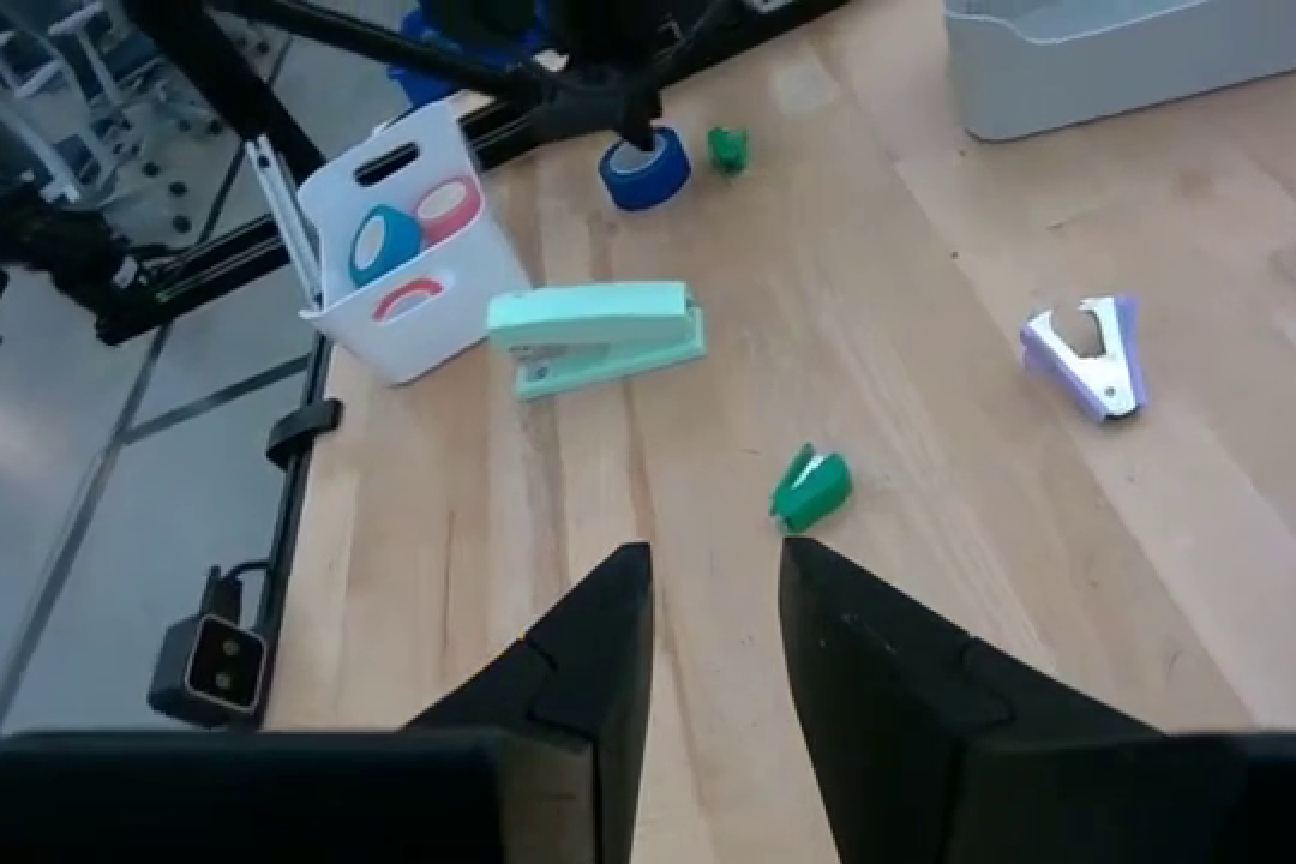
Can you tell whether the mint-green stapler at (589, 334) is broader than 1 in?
yes
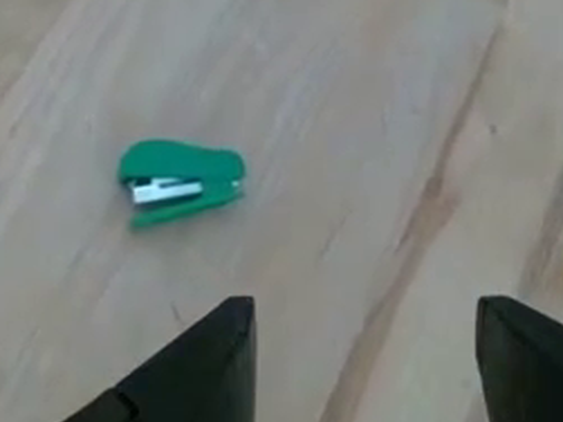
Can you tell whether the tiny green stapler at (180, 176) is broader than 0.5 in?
yes
